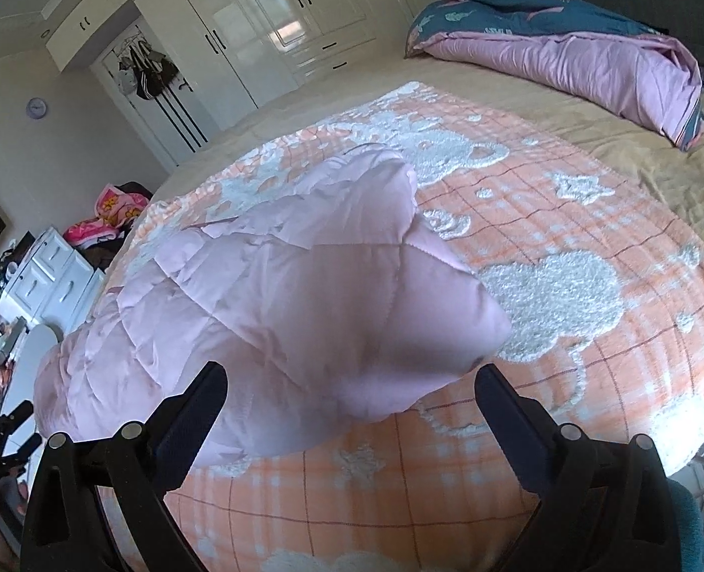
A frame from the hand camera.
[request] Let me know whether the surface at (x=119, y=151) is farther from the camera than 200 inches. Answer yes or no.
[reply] No.
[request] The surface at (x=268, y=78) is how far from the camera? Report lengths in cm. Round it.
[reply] 208 centimeters.
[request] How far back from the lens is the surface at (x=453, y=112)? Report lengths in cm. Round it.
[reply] 47 centimeters.
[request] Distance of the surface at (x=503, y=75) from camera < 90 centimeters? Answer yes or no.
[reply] Yes.
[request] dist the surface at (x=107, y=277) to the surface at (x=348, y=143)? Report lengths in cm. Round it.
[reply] 86 centimeters.
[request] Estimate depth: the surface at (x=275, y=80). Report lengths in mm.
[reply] 2108 millimeters.
